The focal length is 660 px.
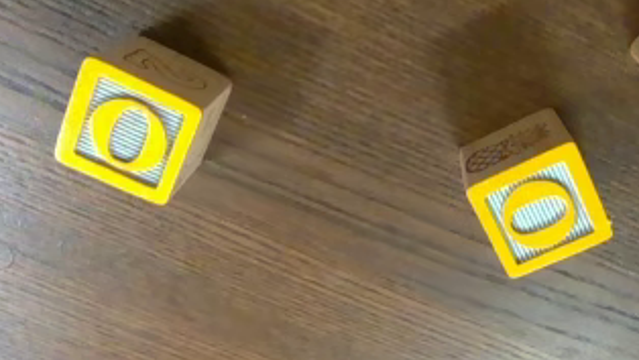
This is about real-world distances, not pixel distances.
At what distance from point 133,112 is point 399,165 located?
2.97 inches

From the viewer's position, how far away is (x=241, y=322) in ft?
0.75

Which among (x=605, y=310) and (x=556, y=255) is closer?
(x=556, y=255)

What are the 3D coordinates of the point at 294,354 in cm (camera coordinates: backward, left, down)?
(-23.0, 0.8, 6.0)

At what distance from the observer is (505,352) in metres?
0.22

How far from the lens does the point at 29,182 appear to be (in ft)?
0.72

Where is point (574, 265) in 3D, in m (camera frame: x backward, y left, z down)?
(-0.202, -0.082, 0.027)

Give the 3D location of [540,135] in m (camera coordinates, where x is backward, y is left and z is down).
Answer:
(-0.170, -0.059, -0.012)

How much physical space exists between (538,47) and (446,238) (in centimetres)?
6.5

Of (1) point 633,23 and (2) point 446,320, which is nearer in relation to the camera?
(1) point 633,23

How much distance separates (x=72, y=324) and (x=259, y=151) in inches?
3.69

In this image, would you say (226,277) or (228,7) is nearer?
(228,7)

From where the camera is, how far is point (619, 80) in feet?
0.58

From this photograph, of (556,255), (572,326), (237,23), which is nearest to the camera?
(556,255)

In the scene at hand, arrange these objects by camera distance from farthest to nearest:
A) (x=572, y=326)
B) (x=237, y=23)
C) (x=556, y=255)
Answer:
1. (x=572, y=326)
2. (x=237, y=23)
3. (x=556, y=255)

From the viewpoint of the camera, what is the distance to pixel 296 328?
0.740 ft

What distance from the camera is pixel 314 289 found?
0.22m

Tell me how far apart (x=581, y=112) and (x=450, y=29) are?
45mm

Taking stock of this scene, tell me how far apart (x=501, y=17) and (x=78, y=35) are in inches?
4.68

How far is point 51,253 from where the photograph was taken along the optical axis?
0.746 feet

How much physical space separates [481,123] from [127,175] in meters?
0.10

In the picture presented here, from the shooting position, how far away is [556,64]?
17.9cm

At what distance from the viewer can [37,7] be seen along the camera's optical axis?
0.645 feet
